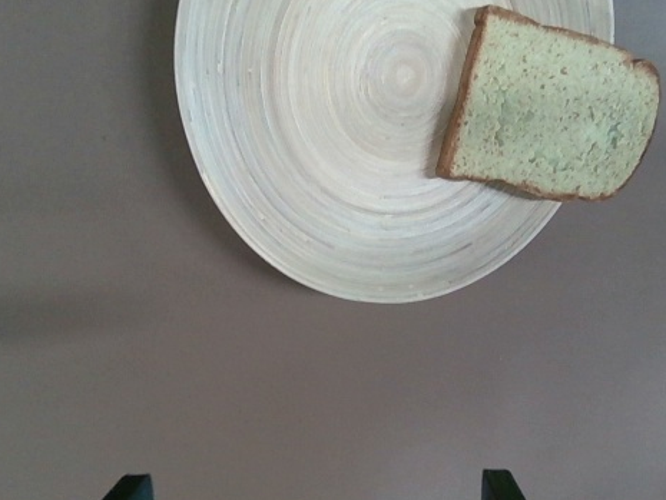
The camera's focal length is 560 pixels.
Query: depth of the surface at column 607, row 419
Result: About 57.9 centimetres from the camera.
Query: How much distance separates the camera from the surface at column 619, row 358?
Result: It's 55.5 centimetres away.
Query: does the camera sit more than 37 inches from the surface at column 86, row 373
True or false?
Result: false
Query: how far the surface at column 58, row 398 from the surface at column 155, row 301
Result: Estimated: 9.5 centimetres.
